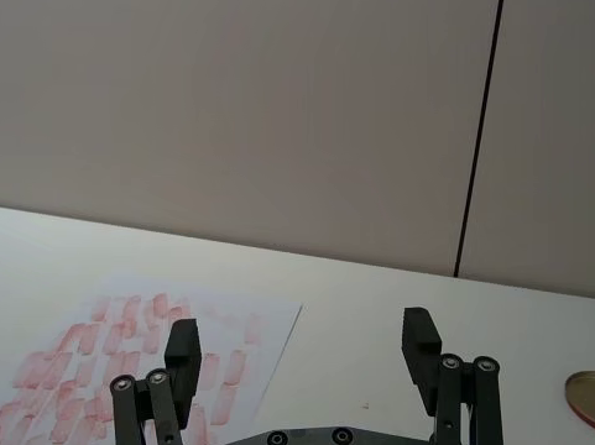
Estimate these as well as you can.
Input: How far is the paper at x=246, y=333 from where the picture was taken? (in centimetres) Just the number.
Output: 43.7
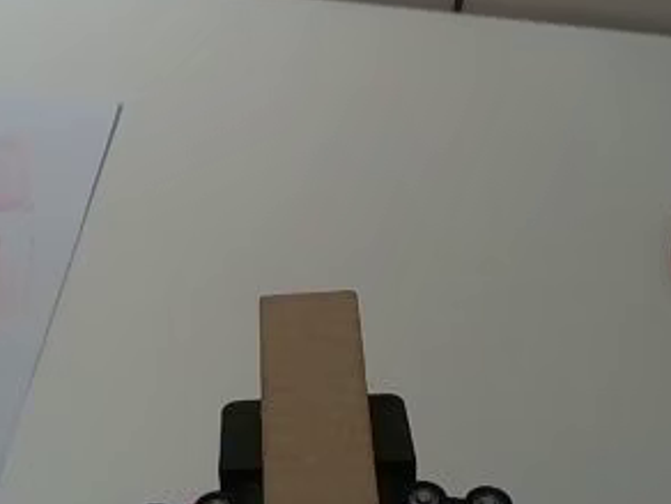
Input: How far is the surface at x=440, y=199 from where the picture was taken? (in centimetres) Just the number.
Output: 35.8
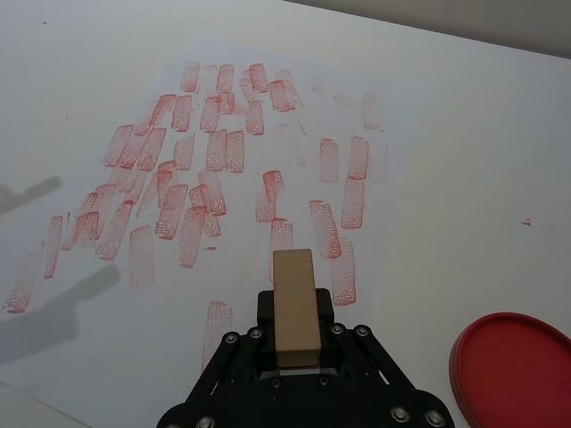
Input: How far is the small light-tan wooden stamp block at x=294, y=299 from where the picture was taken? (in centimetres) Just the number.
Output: 15.3
